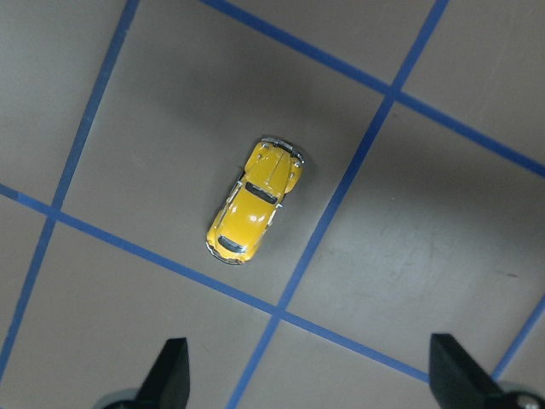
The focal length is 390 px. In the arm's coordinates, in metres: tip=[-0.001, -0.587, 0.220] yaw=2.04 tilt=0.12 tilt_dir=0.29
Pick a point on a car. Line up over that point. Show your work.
Car: at (273, 168)
Spot straight below the gripper: (292, 214)
Gap right in the picture ≈ -0.018 m
Gap up in the picture ≈ 0.049 m
Picture right, in the arm's axes = (cos(yaw), sin(yaw)) = (cos(2.04), sin(2.04)) = (-0.452, 0.892)
Picture up, in the arm's axes = (-sin(yaw), cos(yaw)) = (-0.892, -0.452)
Move = gap right × picture right + gap up × picture up = -0.018 × (-0.452, 0.892) + 0.049 × (-0.892, -0.452) = (-0.036, -0.038) m
Target = tip + move = (-0.001, -0.587) + (-0.036, -0.038) = (-0.037, -0.625) m
Distance to move = √((-0.036)² + (-0.038)²) = 0.052 m
Already lined up (within 0.02 m)? 0.052 ≥ 0.02, so no
